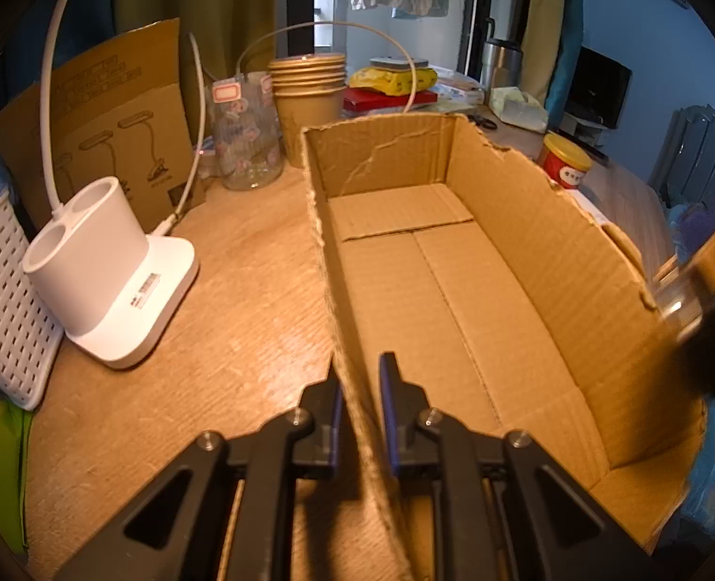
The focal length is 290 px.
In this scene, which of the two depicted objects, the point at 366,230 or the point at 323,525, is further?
the point at 366,230

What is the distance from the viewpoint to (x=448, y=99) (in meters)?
0.43

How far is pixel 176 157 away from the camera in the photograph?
0.614ft

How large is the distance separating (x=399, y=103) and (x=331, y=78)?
20.9 cm

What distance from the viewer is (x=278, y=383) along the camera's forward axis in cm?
13.0

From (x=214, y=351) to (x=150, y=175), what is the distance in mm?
162

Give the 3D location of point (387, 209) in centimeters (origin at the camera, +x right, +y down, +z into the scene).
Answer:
(2.3, -6.0, 21.0)

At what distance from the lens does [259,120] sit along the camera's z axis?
0.653ft

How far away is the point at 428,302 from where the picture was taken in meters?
0.16

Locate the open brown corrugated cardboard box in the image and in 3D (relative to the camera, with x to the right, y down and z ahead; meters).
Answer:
(542,248), at (0.105, -0.024, 0.139)

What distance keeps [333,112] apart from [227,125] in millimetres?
97

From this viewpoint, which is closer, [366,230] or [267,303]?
[267,303]

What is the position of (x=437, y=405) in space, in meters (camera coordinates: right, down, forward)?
(0.036, 0.052, 0.121)

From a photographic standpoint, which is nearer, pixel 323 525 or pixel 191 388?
pixel 323 525

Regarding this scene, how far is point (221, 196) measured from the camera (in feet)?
0.79

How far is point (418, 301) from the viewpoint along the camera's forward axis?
159 mm

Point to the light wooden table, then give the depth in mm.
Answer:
[240, 287], 168 mm

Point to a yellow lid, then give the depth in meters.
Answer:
(567, 148), 0.202 meters

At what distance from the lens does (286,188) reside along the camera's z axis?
0.24 m

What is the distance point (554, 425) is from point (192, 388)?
182 mm
